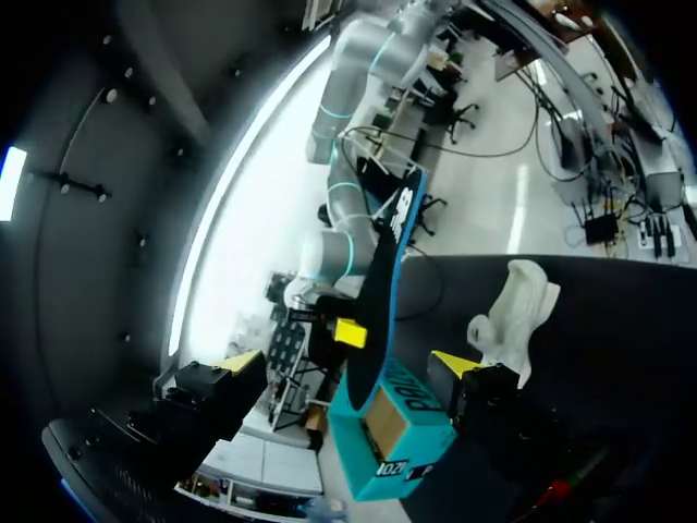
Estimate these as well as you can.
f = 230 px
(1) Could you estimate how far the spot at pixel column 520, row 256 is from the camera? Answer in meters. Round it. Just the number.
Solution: 0.43
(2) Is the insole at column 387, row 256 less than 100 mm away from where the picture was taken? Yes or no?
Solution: No
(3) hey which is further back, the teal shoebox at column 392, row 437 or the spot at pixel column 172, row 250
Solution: spot at pixel column 172, row 250
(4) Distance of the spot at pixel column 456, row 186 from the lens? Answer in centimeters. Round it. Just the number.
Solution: 212
